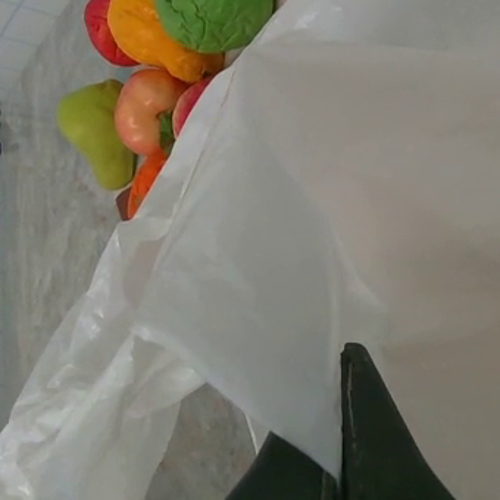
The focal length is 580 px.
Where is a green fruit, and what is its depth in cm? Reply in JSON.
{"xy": [87, 109], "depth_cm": 42.2}
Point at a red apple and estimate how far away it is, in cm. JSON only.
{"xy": [96, 9], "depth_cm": 41.5}
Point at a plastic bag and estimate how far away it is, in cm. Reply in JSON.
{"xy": [494, 156], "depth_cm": 21.7}
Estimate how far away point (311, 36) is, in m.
0.23
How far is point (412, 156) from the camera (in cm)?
22.6
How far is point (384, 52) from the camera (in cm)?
22.8
